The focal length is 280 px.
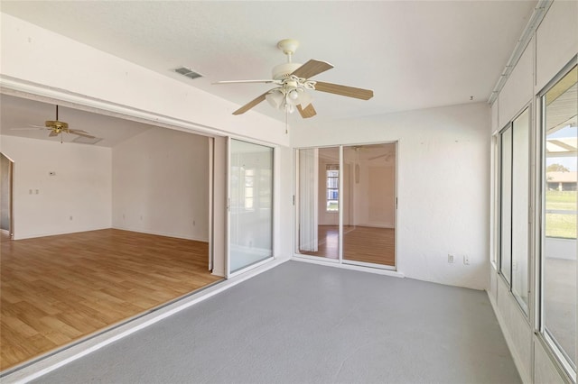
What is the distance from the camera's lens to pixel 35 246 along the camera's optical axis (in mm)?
6070

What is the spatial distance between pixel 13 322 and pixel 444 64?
16.1ft

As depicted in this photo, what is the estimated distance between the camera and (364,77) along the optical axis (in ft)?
9.61

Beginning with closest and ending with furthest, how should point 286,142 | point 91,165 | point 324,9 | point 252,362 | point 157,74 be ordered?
point 324,9 → point 252,362 → point 157,74 → point 286,142 → point 91,165

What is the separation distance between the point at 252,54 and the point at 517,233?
2.85m

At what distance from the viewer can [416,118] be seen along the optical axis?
164 inches

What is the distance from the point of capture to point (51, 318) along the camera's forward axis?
280cm

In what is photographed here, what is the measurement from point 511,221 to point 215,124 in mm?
3484

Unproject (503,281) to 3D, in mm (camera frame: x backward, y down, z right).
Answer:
(-2814, 919, 2194)

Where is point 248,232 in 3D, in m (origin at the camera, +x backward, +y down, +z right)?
(-4.57, 0.67, -0.67)

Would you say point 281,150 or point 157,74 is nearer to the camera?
point 157,74

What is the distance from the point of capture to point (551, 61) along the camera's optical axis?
1610 mm

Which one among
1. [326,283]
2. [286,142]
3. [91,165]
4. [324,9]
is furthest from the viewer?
[91,165]

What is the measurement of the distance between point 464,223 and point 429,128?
145 centimetres

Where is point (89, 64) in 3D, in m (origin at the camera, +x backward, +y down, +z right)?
(-2.32, -1.08, -1.68)

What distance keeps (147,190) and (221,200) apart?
4.83 metres

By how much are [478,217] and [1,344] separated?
17.5ft

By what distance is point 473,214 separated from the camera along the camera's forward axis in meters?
3.80

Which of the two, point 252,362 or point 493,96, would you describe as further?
point 493,96

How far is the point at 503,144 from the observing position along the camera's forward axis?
307cm

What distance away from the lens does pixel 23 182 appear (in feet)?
22.5

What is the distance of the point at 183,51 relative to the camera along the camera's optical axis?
240 centimetres

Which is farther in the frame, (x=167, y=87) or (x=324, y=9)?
(x=167, y=87)
